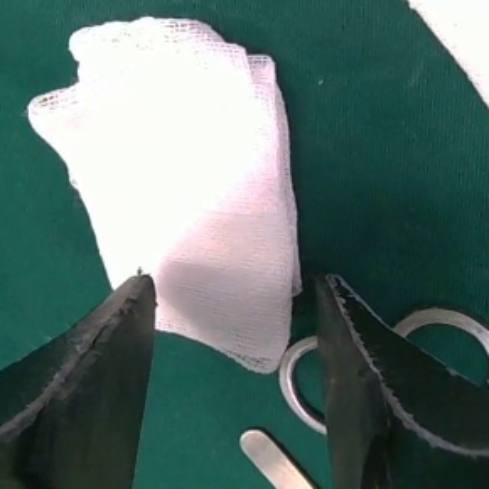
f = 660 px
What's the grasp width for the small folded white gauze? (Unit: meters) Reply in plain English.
For the small folded white gauze, the width is 0.048m.
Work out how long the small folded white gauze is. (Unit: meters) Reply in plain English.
The true length of the small folded white gauze, not its pixel size, is 0.072m.
